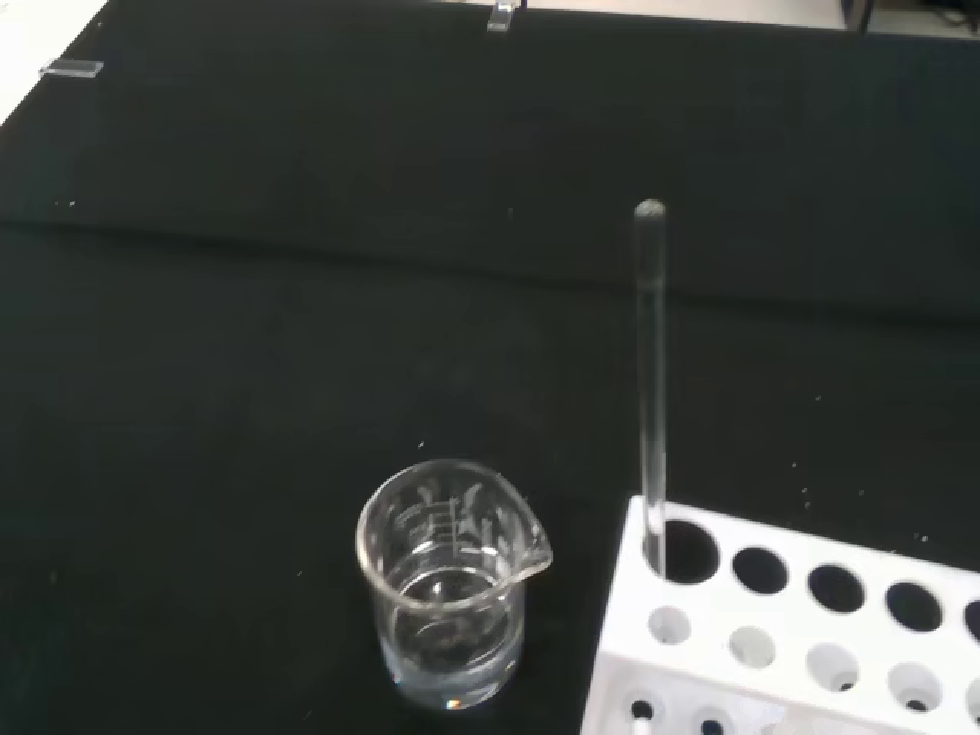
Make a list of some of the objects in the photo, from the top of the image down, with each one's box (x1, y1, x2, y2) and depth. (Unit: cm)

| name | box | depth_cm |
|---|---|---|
| clear tape piece | [40, 58, 104, 78] | 75.6 |
| clear glass beaker | [355, 459, 553, 710] | 42.6 |

